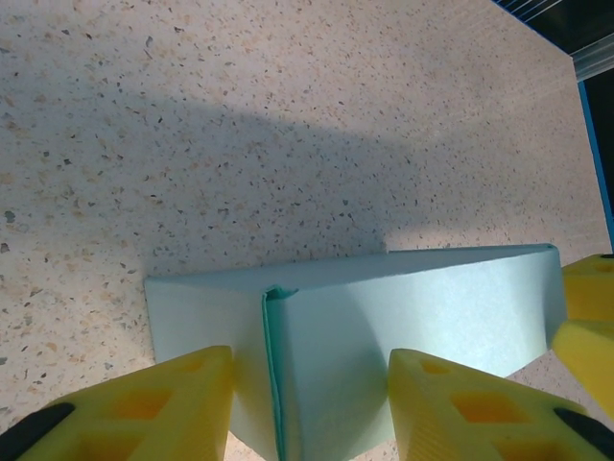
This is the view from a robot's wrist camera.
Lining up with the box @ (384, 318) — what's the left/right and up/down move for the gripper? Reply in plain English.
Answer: Correction is 19 mm to the right and 8 mm up.
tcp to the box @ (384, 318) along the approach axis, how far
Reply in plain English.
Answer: Around 10 mm to go.
